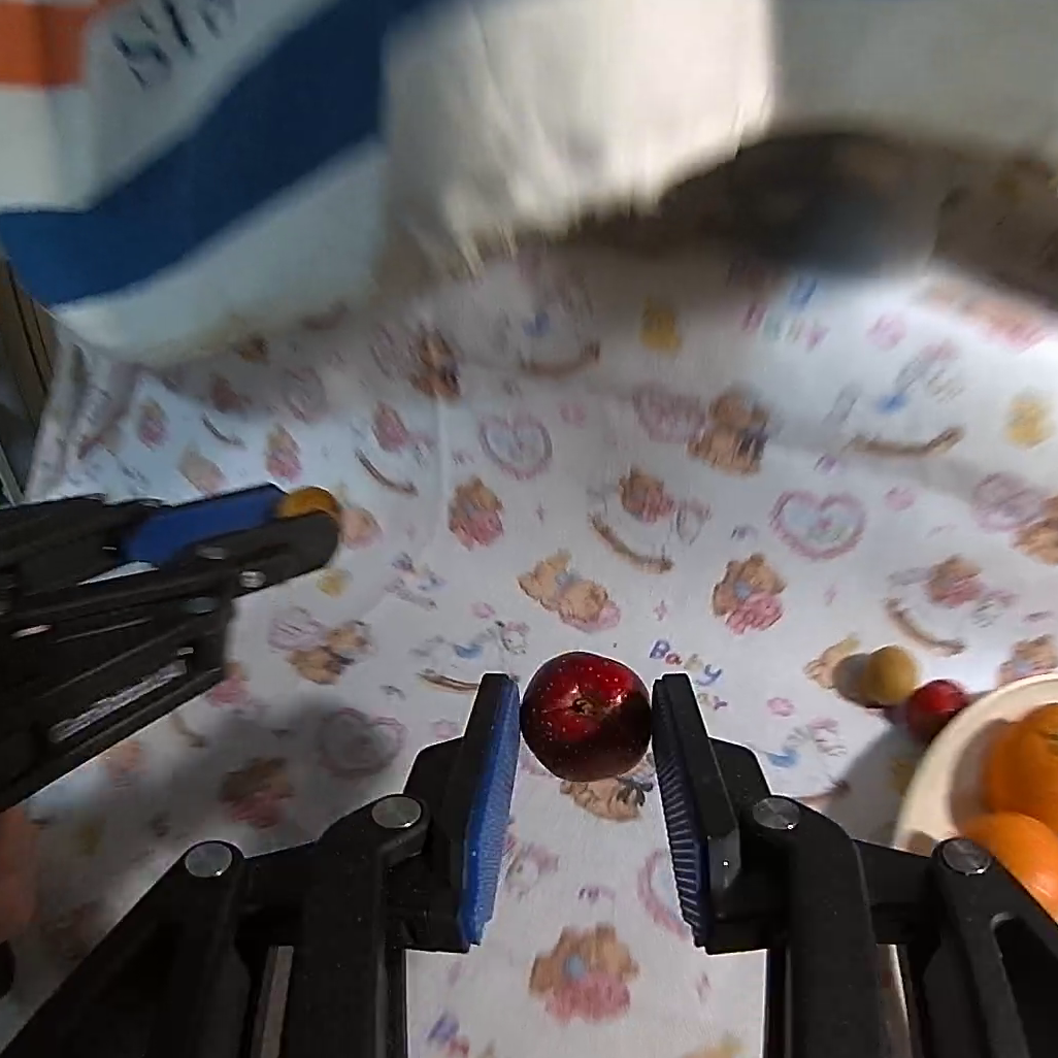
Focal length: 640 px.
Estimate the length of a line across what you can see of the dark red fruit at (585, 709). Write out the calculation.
Physical span: about 2.7 cm
Edges: (585, 652), (585, 782)
Apparent span = 782 - 652 = 130 px
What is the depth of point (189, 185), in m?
0.197
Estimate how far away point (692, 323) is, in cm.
20.7
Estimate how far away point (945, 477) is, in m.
0.198
